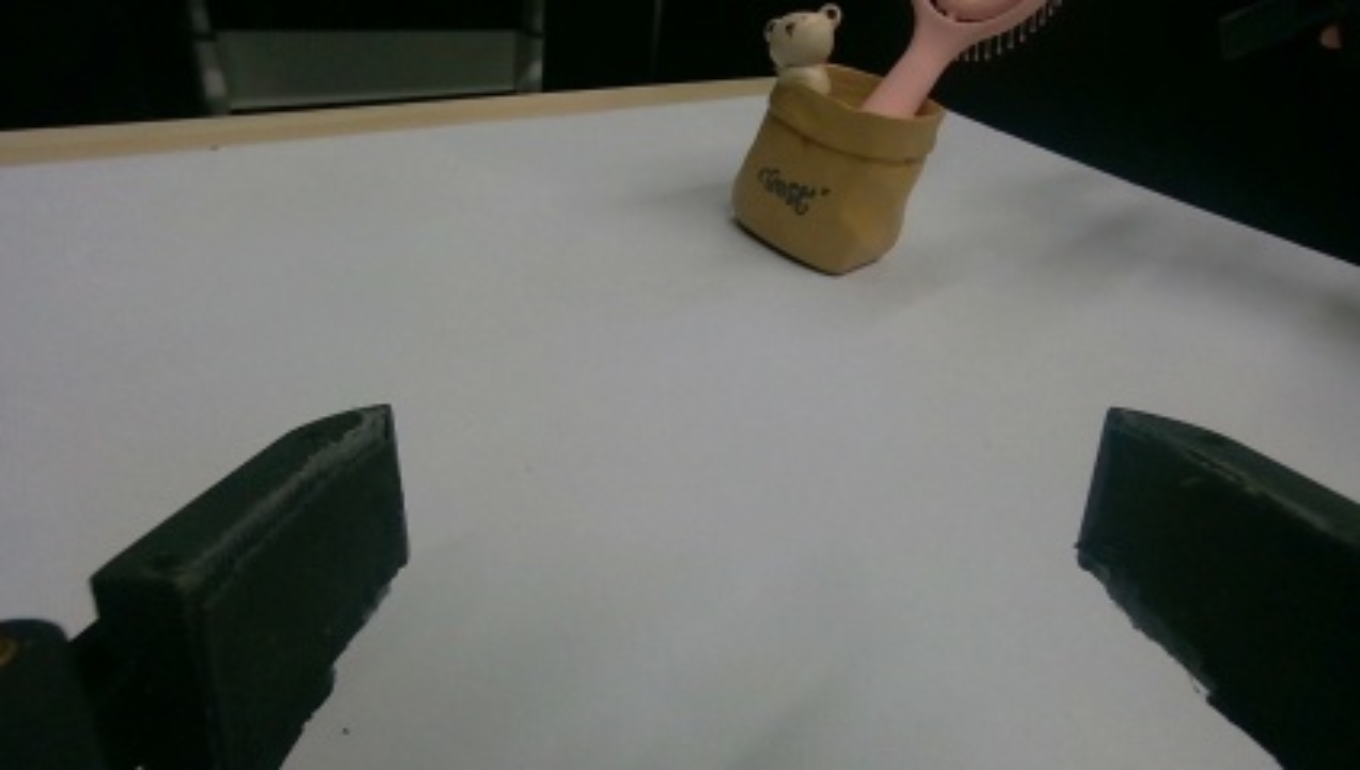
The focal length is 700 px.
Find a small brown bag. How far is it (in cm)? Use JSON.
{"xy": [829, 174], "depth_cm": 30.8}
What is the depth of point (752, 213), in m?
0.34
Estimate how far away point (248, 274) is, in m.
0.25
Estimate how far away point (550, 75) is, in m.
1.96
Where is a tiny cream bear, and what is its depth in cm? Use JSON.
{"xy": [800, 33], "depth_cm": 29.9}
